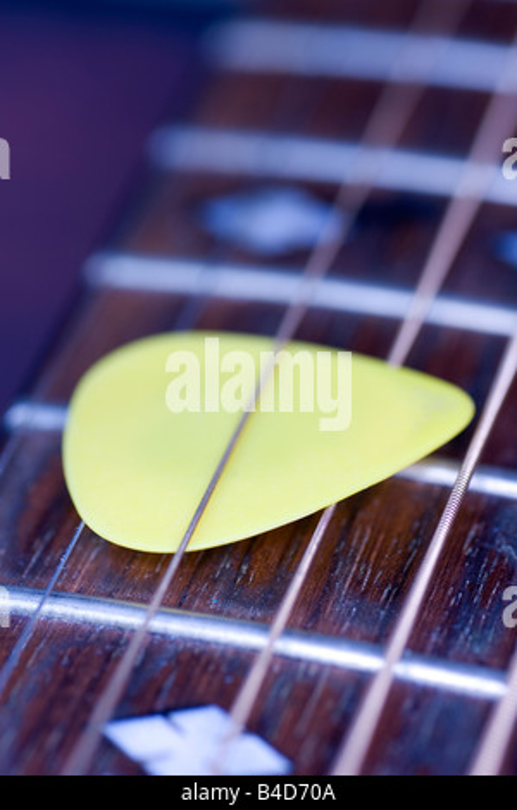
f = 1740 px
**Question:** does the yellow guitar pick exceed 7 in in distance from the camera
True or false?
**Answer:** False.

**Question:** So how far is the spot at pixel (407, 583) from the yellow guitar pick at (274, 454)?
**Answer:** Roughly 0.5 in.

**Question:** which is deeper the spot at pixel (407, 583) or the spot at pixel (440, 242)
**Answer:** The spot at pixel (440, 242).

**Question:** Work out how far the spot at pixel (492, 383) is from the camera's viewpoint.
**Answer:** Roughly 5.1 in.

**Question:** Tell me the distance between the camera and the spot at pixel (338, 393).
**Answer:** Roughly 4.9 in.

